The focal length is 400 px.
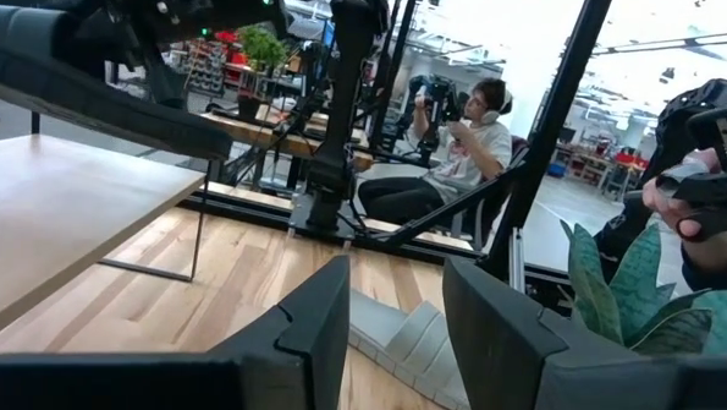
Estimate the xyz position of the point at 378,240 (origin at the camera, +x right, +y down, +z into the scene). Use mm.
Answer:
(29, 70, 780)

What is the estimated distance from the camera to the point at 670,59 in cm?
367.8

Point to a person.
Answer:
[464, 143]

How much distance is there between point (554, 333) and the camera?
63 mm

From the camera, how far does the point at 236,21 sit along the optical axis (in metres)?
0.342

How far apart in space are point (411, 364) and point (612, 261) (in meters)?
0.613

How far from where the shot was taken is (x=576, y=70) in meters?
0.668

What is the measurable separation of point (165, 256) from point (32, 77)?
1.136 ft

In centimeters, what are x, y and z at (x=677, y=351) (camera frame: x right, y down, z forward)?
(22.0, 10.3, 27.1)

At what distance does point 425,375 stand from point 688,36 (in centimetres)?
457.0

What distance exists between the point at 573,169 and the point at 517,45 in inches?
56.20

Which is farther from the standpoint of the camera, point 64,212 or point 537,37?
point 537,37

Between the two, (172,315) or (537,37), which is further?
(537,37)

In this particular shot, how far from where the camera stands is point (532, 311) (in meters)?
0.072

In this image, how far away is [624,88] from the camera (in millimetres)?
3889

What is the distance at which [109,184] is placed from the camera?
0.386 metres

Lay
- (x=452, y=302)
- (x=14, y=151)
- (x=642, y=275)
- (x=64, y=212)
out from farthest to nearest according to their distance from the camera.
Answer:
(x=14, y=151) → (x=642, y=275) → (x=64, y=212) → (x=452, y=302)

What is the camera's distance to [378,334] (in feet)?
1.527
